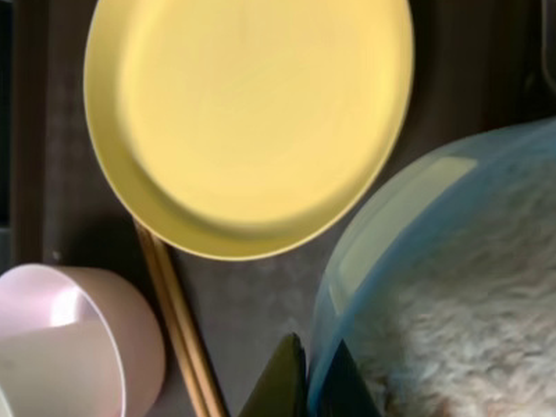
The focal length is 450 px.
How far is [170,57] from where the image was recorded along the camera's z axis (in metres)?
0.253

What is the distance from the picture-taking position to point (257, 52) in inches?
9.14

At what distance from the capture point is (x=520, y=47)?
178 millimetres

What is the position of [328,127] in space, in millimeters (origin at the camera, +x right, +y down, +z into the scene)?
(25, -39, 217)

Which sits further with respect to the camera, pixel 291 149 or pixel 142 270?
pixel 142 270

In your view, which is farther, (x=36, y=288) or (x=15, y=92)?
(x=15, y=92)

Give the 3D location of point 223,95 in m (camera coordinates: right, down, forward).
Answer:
(-0.029, -0.060, 0.243)

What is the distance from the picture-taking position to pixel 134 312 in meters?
0.258

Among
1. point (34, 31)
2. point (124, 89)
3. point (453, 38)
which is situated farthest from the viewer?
point (34, 31)

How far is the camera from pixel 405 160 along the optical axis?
8.07 inches

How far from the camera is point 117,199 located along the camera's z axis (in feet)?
0.935

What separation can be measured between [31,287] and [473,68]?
26.5cm

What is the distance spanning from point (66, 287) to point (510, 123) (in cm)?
26.0

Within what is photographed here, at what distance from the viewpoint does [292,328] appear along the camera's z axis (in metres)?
0.238

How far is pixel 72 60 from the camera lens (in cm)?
29.4

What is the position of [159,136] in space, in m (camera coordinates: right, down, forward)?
(-0.067, -0.041, 0.262)

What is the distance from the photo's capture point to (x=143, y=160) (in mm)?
266

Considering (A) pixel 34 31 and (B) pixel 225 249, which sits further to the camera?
(A) pixel 34 31

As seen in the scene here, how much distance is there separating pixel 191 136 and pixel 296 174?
6.7 centimetres

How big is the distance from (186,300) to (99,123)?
11.4cm

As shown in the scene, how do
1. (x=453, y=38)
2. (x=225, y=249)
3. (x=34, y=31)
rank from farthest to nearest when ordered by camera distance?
(x=34, y=31)
(x=225, y=249)
(x=453, y=38)

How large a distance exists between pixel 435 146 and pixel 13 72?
271 mm

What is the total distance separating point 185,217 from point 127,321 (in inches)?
2.52
